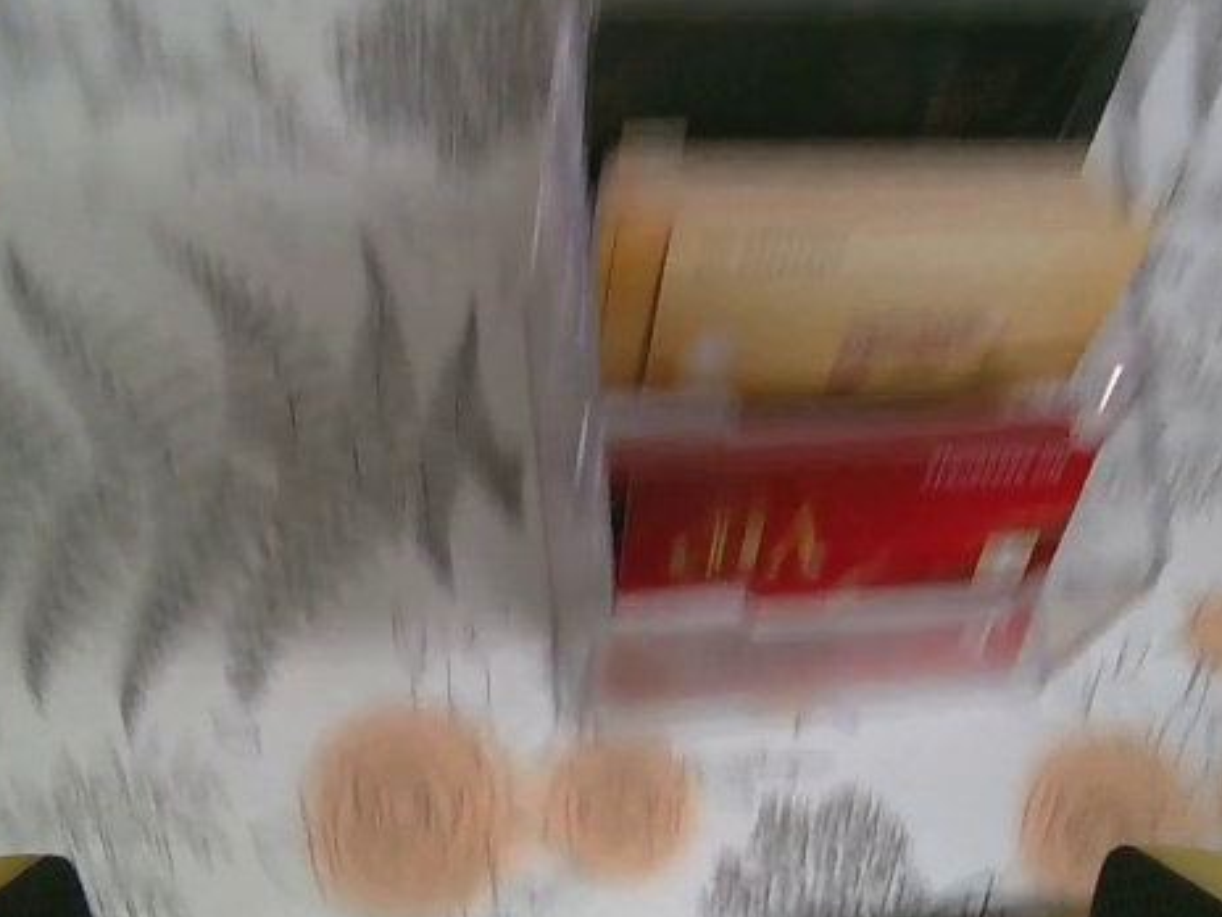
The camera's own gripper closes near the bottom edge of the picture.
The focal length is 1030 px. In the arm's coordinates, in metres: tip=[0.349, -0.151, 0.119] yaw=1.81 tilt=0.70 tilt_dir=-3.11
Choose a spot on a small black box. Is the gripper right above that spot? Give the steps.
Small black box: at (849, 75)
Spot straight below the gripper: (488, 830)
Offset right in the image ~ 0.051 m
Offset up in the image ~ 0.119 m
Image right, in the arm's axes = (cos(yaw), sin(yaw)) = (cos(1.81), sin(1.81)) = (-0.237, 0.972)
Image up, in the arm's axes = (-sin(yaw), cos(yaw)) = (-0.972, -0.237)
Move = offset right * image right + offset up * image up = 0.051 * (-0.237, 0.972) + 0.119 * (-0.972, -0.237) = (-0.128, 0.021) m
New position = tip + move = (0.349, -0.151) + (-0.128, 0.021) = (0.221, -0.130) m
Distance to move = sqrt((-0.128)**2 + 0.021**2) = 0.130 m
Lined up (within 0.02 m)? 0.130 >= 0.02, so no
